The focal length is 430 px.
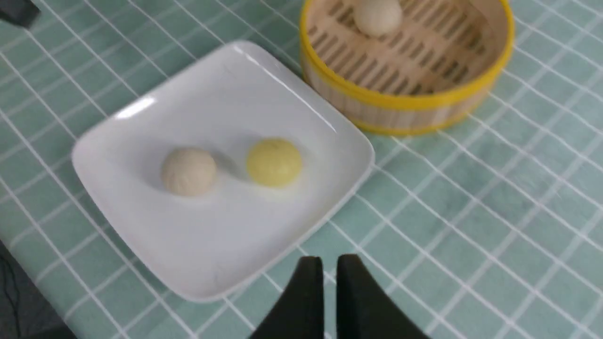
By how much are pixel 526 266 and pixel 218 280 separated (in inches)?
11.35

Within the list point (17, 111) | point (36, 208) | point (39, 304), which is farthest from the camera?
point (17, 111)

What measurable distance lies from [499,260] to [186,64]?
1.343 ft

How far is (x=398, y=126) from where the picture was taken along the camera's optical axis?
0.447 m

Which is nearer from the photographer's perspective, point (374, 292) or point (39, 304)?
point (374, 292)

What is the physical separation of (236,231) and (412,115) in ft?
0.682

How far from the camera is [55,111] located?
0.495 meters

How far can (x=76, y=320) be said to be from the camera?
38.7cm

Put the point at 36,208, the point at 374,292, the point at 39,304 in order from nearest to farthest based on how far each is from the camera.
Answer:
1. the point at 374,292
2. the point at 39,304
3. the point at 36,208

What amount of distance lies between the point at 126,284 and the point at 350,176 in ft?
0.777

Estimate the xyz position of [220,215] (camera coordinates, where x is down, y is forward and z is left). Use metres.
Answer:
(0.038, 0.421, 0.088)

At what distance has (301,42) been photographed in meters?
0.446

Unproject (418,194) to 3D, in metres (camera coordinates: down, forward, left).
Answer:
(0.018, 0.437, -0.110)

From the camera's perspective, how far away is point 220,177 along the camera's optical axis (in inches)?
17.22

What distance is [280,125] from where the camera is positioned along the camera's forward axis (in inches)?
18.11

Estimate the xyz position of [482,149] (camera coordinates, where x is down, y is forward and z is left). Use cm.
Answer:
(-3.0, 46.0, -18.4)

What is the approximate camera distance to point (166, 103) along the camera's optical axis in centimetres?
47.4

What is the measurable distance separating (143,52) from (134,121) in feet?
0.395

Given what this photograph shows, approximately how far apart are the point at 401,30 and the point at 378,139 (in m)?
0.134

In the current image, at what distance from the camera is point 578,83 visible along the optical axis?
49.8 centimetres

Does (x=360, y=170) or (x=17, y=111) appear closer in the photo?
(x=360, y=170)

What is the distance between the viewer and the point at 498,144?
1.518ft

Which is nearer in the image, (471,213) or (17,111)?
(471,213)
